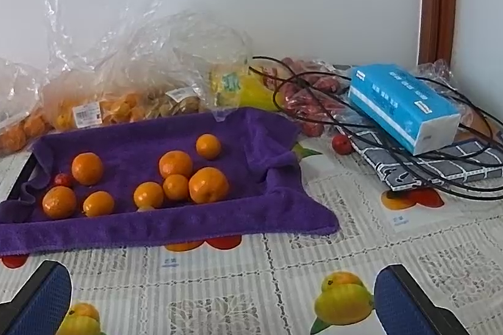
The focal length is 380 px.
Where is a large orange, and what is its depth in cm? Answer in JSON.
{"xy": [207, 187], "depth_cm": 40.5}
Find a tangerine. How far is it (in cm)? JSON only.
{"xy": [88, 170], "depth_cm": 46.1}
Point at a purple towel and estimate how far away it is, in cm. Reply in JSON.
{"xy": [268, 201], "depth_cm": 37.6}
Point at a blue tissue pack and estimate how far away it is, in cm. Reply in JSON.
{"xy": [403, 105], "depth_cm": 44.4}
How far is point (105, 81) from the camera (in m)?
0.56
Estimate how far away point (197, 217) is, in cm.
37.7
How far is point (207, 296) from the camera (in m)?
0.33
